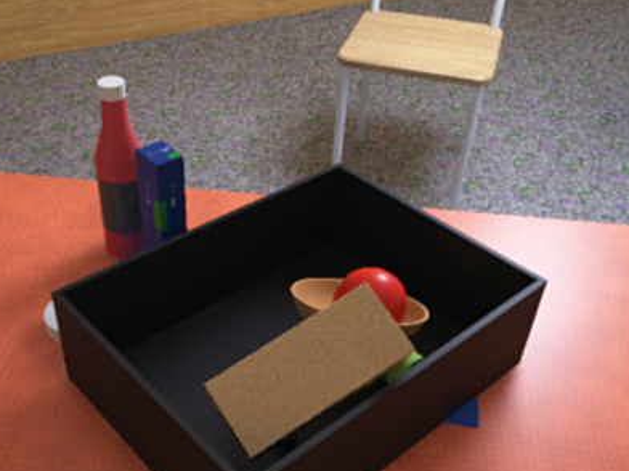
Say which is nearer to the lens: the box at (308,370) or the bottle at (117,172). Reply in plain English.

It's the box.

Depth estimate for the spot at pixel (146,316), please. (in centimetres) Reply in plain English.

Approximately 82.6 cm.

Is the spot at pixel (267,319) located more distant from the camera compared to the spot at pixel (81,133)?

no

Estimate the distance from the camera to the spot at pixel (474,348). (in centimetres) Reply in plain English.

It's 73.7 cm away.

